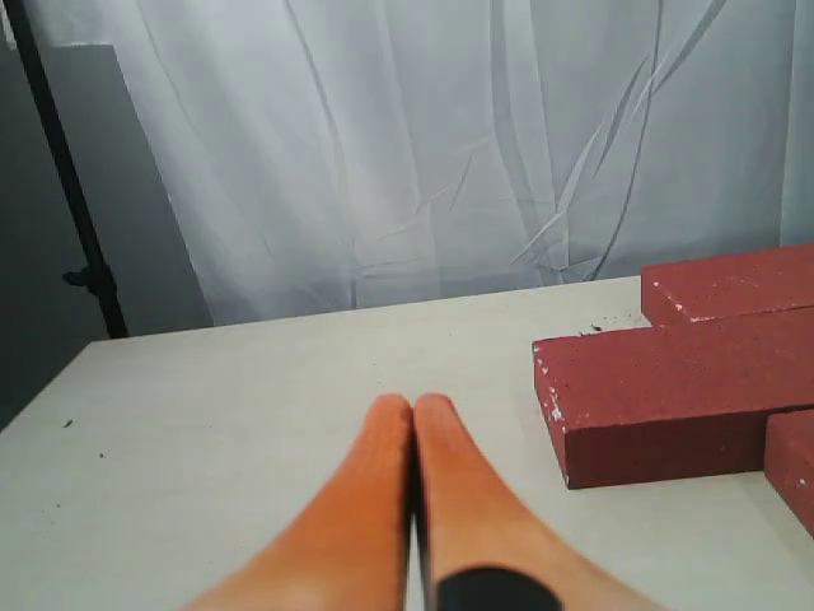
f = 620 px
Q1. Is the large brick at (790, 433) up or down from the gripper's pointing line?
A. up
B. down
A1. B

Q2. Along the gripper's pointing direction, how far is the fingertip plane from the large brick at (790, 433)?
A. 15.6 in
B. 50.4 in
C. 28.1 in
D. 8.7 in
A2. D

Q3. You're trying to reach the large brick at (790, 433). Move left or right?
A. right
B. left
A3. A

